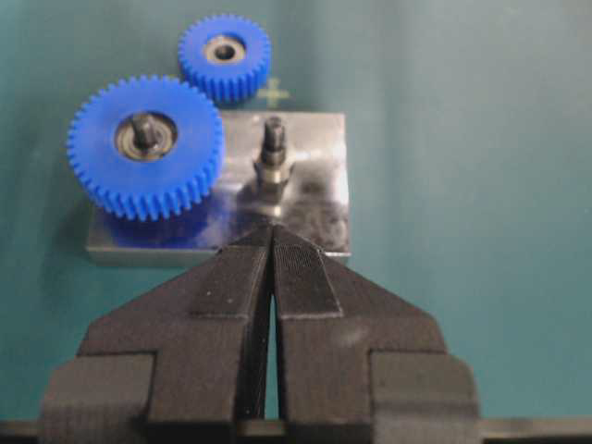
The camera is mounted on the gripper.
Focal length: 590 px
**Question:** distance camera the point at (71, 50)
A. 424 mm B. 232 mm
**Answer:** A.

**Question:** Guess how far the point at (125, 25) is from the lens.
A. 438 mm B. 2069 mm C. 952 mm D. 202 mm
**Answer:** A.

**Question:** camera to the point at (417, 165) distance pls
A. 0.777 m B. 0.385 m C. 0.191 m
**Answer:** B.

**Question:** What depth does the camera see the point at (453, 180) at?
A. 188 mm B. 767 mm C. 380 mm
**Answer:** C.

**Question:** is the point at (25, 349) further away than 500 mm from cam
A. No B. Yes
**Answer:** A.

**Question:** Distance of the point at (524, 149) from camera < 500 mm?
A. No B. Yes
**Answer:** B.

